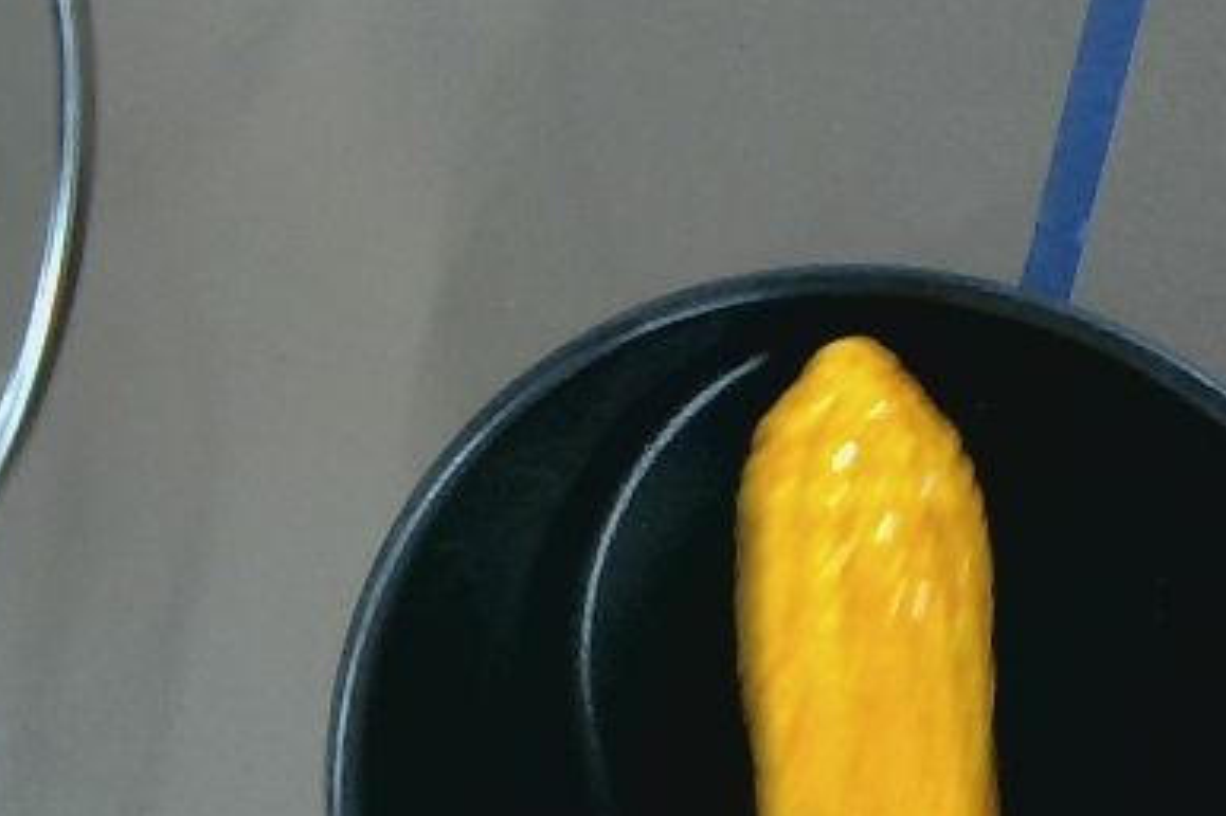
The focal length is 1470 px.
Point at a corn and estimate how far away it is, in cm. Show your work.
Pixel: (878, 668)
Endpoints: (742, 674), (992, 656)
Span in the image = √((992 − 742)² + (674 − 656)²) = 251 px
True span ≈ 4.0 cm
Distance from the camera = focal length × true span ÷ span in the image = 1470 × 4.0 ÷ 251 = 23.4 cm
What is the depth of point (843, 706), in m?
0.225
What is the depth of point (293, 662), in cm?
34.0
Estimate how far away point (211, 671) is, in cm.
34.7
